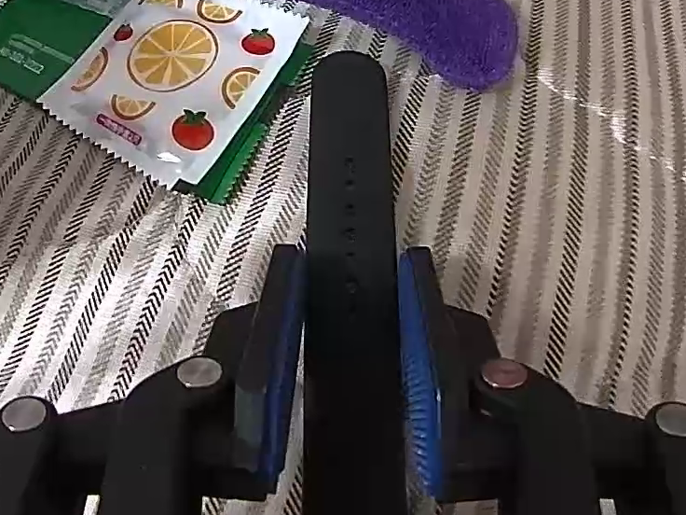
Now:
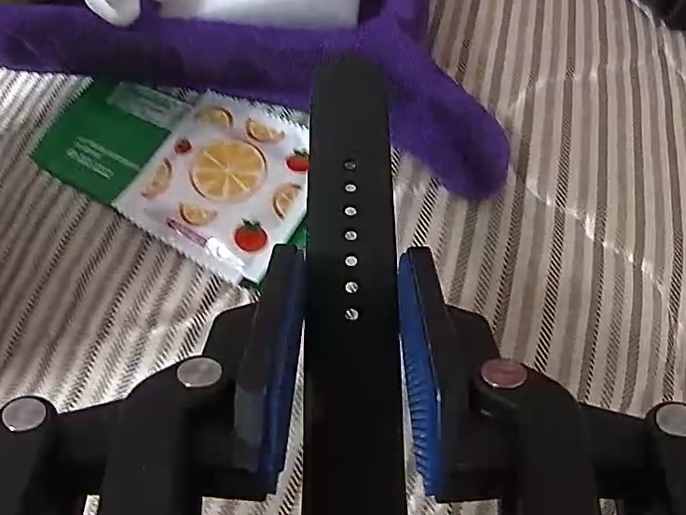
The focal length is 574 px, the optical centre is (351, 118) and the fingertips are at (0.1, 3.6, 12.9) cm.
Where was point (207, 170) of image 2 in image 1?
[148, 56]
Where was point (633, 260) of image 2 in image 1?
[673, 169]
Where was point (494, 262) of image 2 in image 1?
[501, 162]
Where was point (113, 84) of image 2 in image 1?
out of view
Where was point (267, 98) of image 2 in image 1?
out of view
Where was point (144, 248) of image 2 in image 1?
[69, 151]
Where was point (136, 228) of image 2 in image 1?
[63, 127]
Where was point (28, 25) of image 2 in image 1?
out of view
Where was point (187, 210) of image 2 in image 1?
[121, 102]
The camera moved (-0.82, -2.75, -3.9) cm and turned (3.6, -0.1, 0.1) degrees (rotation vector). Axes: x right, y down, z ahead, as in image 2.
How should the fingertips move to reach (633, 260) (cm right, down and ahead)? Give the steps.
In image 1: (673, 169)
Lens distortion: too large to triangulate
Estimated depth ≈ 18.4 cm
Right of the camera ≈ 10.1 cm
Down from the camera ≈ 5.1 cm
From the fingertips = (right, down, depth) - fingertips = (10.1, 5.1, 18.4) - (0.1, 3.6, 12.9) = (10.0, 1.5, 5.5) cm
If I closed now, would that point be between the fingertips? no
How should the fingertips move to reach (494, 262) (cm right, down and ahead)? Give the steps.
In image 1: (501, 162)
Lens distortion: too large to triangulate
Estimated depth ≈ 18.7 cm
Right of the camera ≈ 4.9 cm
Down from the camera ≈ 4.9 cm
From the fingertips = (right, down, depth) - fingertips = (4.9, 4.9, 18.7) - (0.1, 3.6, 12.9) = (4.8, 1.3, 5.8) cm
If I closed now, would that point be between the fingertips? no
